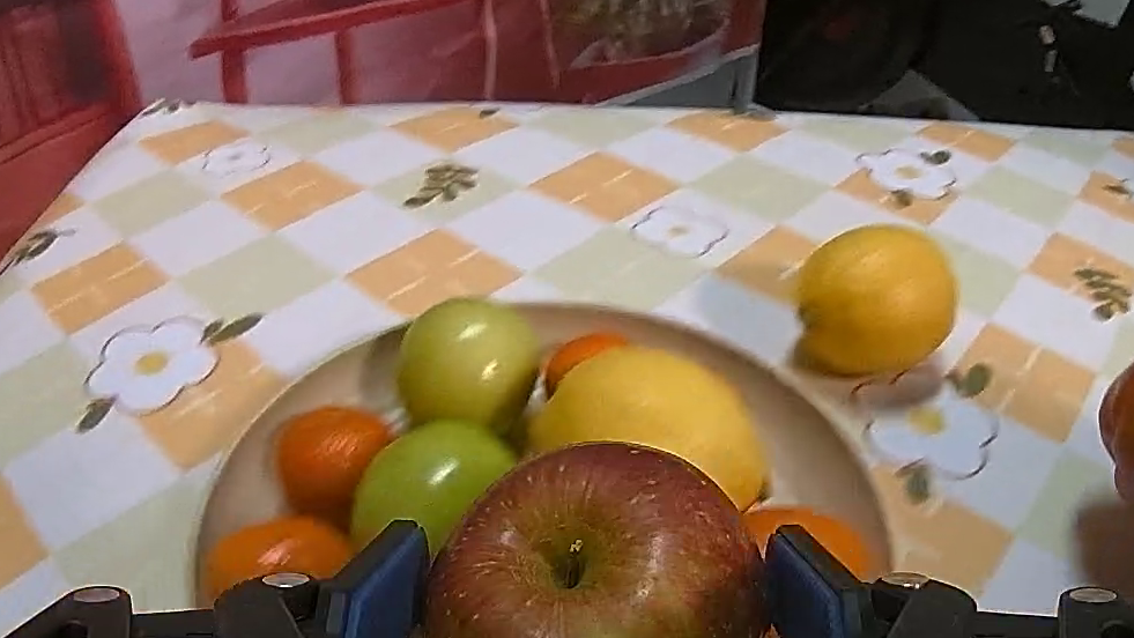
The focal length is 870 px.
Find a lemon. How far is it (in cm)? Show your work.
Pixel: (875, 297)
Edge pixels: (873, 225), (881, 372)
Size in pixels = √((881 - 873)² + (372 - 225)²) = 147 px
Real size ≈ 5.2 cm
Distance = focal length × real size / size in pixels = 870 × 5.2 / 147 = 30.8 cm
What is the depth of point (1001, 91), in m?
1.228
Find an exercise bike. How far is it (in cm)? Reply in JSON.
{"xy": [862, 5], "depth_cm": 130.4}
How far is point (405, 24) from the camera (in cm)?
84.8
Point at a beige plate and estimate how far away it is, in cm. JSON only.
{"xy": [817, 469], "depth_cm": 25.6}
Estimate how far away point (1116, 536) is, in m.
0.252
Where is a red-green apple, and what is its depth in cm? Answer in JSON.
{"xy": [593, 610], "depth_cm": 12.5}
